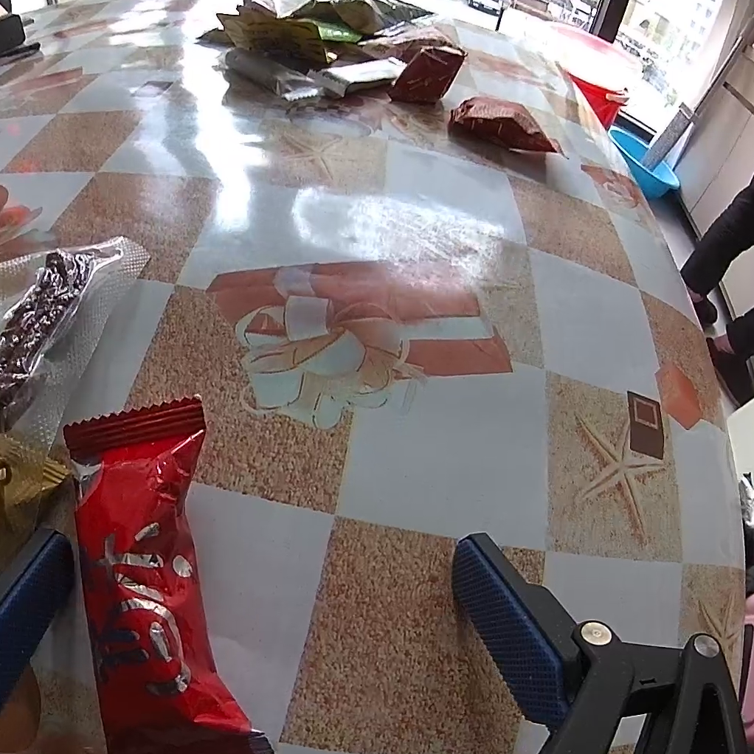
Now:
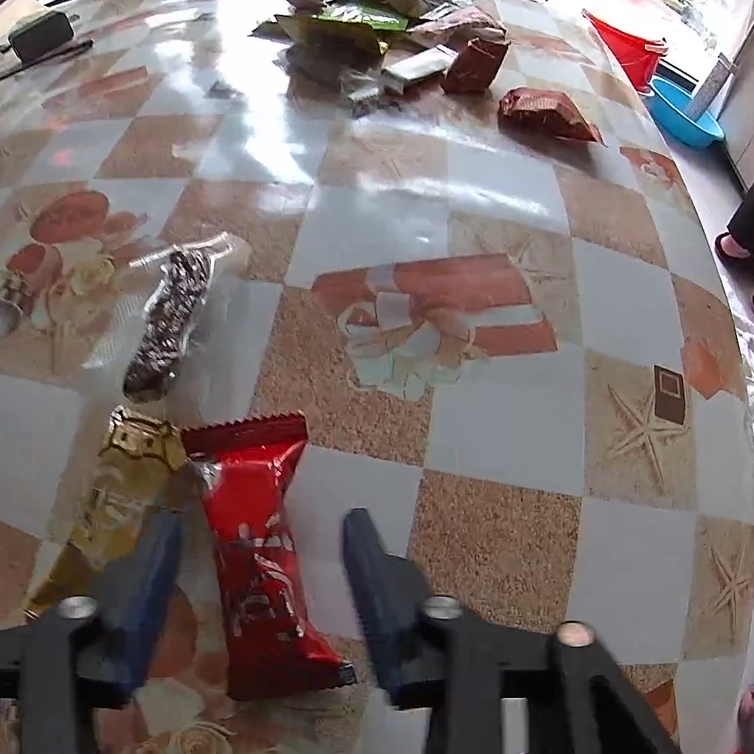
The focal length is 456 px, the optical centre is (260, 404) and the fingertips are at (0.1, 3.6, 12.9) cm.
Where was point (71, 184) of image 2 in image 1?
out of view
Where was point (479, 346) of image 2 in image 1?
[413, 363]
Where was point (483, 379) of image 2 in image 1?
[419, 403]
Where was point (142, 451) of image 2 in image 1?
out of view
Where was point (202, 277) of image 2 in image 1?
[77, 284]
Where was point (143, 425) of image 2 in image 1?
out of view
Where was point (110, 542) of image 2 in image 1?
out of view
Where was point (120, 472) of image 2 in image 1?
out of view
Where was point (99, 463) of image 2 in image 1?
out of view
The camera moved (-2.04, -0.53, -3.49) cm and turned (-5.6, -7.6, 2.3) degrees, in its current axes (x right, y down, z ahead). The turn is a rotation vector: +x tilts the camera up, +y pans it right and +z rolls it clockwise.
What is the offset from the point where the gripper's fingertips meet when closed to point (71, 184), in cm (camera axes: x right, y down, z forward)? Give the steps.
In image 1: out of view, so can't triangulate
Depth ≈ 23.0 cm
Right of the camera ≈ -11.1 cm
Down from the camera ≈ -13.0 cm
Offset = (right, down, depth) - fingertips = (-11.1, -13.0, 23.0) - (0.1, 3.6, 12.9) = (-11.2, -16.6, 10.1) cm
Between the fingers? no
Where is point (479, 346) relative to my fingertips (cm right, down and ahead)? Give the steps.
In image 1: (413, 363)
Lens distortion: too large to triangulate
Depth ≈ 16.1 cm
Right of the camera ≈ 8.5 cm
Down from the camera ≈ -2.2 cm
Offset = (right, down, depth) - fingertips = (8.5, -2.2, 16.1) - (0.1, 3.6, 12.9) = (8.4, -5.8, 3.2) cm
Between the fingers? no
